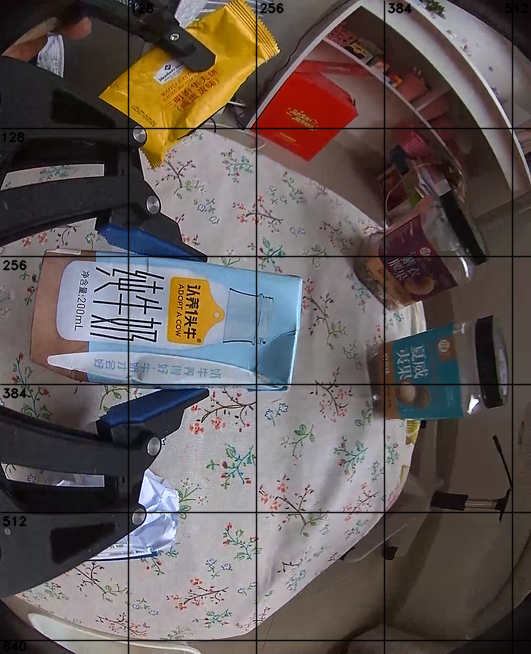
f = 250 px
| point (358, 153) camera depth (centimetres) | 104.1 |
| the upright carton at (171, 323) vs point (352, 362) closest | upright carton at (171, 323) |
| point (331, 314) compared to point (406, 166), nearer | point (331, 314) |
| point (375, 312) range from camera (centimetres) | 30.7 |
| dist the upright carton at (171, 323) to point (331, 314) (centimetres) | 20.9 |
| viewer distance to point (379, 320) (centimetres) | 30.9 |
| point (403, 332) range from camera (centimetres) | 33.1 |
